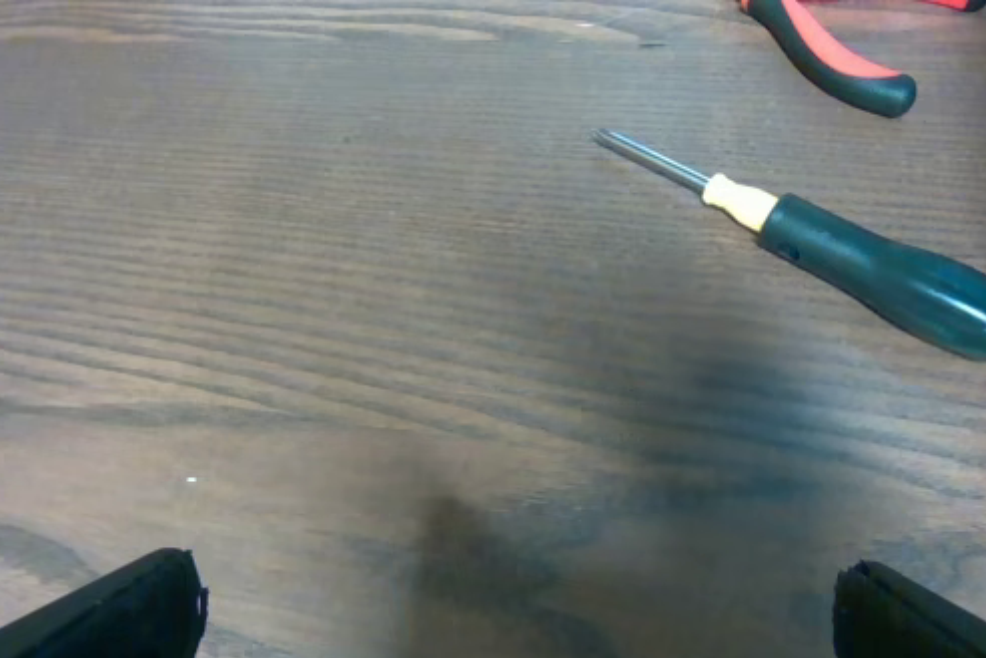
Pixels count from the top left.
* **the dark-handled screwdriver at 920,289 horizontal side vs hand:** right
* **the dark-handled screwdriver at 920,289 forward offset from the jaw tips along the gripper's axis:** 10.1cm
